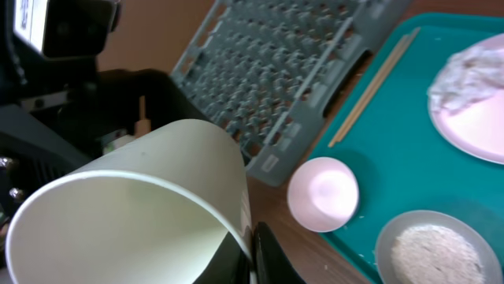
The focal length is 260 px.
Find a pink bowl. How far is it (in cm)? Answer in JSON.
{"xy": [323, 194], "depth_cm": 43.9}
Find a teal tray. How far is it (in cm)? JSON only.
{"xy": [415, 173], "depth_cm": 37.8}
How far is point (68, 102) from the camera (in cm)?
17.8
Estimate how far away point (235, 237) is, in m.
0.070
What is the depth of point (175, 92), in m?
0.218
